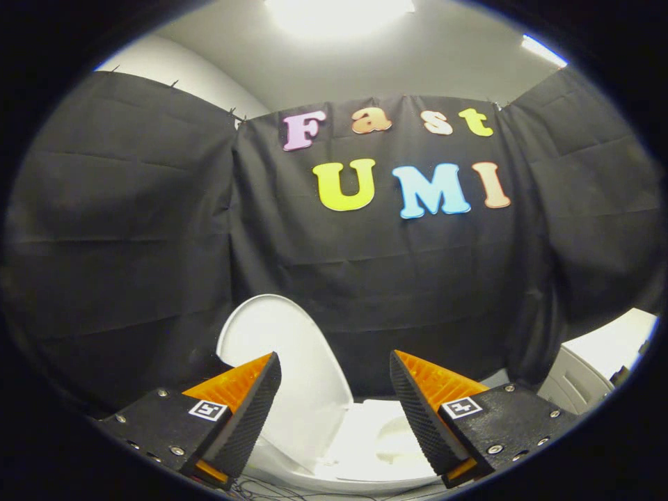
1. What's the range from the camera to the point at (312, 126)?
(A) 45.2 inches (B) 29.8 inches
(A) 45.2 inches
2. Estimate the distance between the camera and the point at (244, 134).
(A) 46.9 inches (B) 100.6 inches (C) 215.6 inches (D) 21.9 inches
(A) 46.9 inches
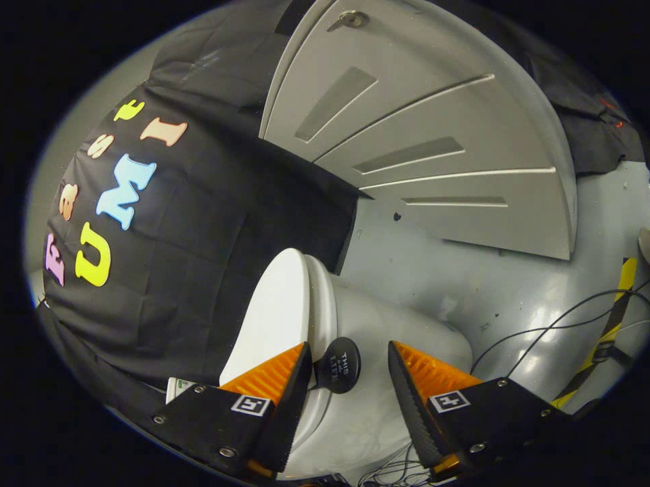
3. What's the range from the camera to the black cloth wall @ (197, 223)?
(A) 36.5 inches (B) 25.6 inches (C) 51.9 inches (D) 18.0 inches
(A) 36.5 inches
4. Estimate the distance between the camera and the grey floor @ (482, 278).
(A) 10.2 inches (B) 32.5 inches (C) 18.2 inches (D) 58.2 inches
(C) 18.2 inches
